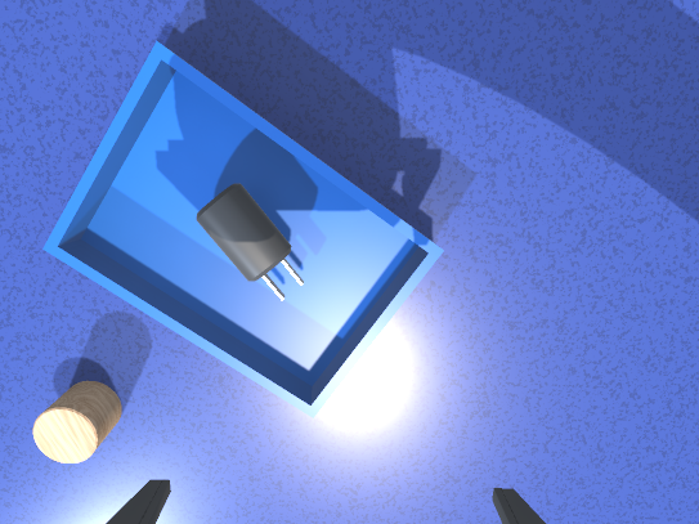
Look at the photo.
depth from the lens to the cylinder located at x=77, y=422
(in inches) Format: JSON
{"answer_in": 9.3}
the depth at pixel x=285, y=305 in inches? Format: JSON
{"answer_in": 10.2}
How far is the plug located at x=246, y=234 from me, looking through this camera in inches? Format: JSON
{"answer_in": 8.9}
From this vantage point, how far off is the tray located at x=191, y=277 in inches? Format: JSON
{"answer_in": 10.0}
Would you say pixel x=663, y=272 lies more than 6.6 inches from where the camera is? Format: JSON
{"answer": true}
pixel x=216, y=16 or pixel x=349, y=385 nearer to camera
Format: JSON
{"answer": "pixel x=216, y=16"}
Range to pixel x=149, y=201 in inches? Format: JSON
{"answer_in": 9.7}
